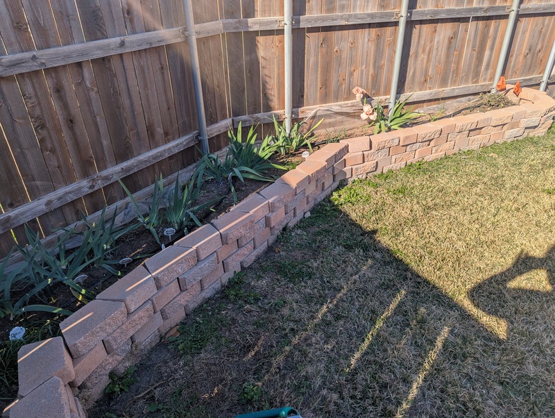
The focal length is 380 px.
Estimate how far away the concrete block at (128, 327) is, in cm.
193.7
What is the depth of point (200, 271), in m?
2.296
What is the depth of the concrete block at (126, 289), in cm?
202.7
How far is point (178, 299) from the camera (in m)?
2.177
